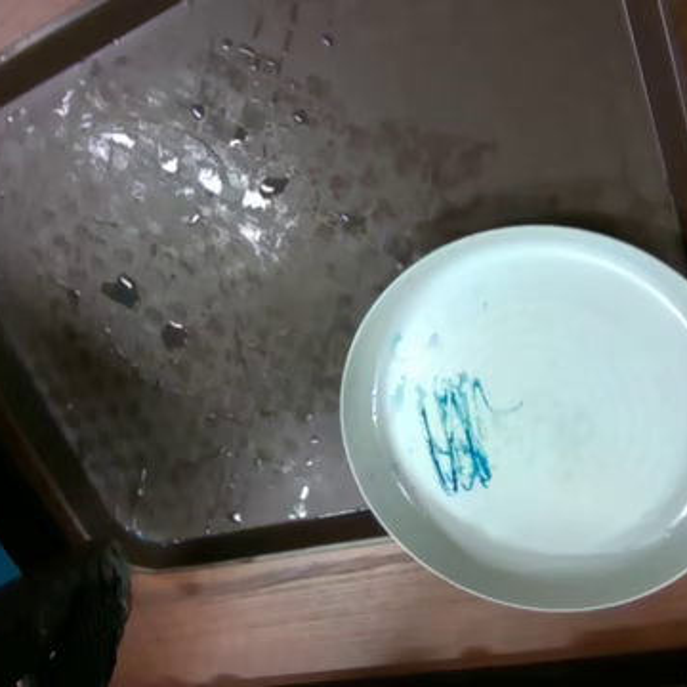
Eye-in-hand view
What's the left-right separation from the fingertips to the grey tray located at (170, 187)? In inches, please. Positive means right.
-5.2
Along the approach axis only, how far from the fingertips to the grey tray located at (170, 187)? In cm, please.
24.4
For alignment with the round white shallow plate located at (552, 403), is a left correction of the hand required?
no
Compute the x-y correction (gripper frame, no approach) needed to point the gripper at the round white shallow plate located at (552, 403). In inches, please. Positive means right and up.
(2.3, -3.1)
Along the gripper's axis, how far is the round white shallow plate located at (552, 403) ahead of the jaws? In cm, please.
18.7
